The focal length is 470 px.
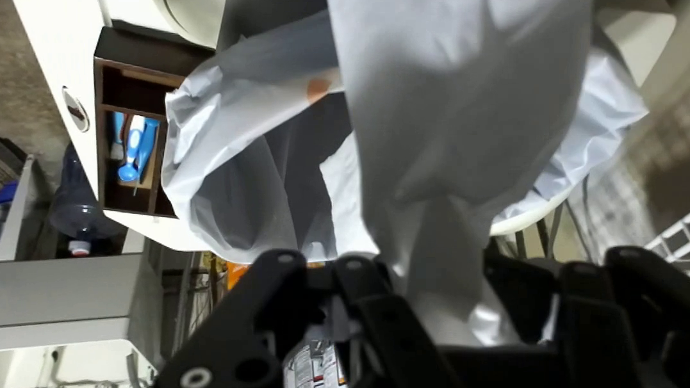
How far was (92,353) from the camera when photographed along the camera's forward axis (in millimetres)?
1608

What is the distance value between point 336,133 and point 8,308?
1627 millimetres

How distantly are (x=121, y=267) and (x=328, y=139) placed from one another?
1.58m

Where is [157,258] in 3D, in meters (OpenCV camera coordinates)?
(-0.810, 0.279, 2.027)

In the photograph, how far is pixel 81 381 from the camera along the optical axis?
189.2 cm

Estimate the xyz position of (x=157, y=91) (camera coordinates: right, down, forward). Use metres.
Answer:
(-0.213, -0.116, 0.526)

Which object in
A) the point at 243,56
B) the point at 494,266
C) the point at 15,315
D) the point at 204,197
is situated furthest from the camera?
the point at 15,315

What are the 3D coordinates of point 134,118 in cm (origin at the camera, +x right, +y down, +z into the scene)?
(-25.9, -9.3, 57.1)

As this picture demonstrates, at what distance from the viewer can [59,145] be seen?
6.480ft

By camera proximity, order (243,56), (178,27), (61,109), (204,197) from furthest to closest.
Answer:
1. (61,109)
2. (178,27)
3. (204,197)
4. (243,56)

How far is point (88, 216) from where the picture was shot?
1.80 metres

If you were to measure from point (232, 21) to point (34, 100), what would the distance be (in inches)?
68.78

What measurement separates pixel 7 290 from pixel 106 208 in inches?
49.50

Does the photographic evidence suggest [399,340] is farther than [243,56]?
No

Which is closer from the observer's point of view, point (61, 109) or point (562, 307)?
point (562, 307)

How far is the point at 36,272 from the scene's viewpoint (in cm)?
170.1

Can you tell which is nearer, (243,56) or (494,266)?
(494,266)

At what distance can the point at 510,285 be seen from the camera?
143 mm

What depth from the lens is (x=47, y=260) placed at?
176.1cm

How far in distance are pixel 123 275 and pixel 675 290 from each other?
1859mm

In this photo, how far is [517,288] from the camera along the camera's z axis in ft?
0.47

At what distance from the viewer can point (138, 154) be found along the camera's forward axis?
63.4cm

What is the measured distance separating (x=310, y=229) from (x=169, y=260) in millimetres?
1922
